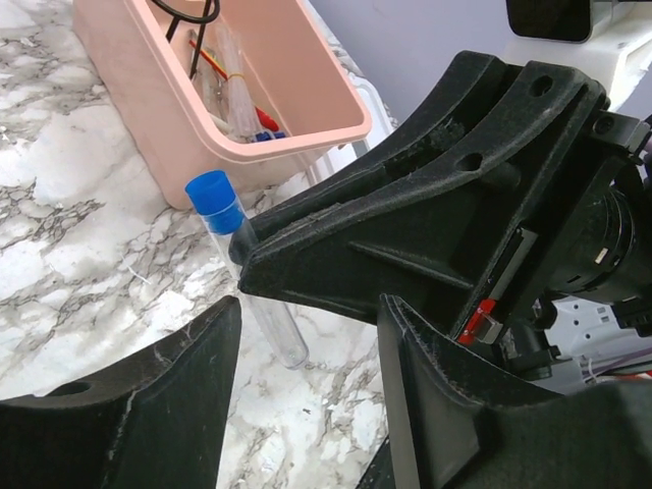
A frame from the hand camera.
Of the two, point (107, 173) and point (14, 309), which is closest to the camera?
Point (14, 309)
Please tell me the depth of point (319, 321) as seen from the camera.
Approx. 0.510 metres
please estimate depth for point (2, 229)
Approx. 0.357 metres
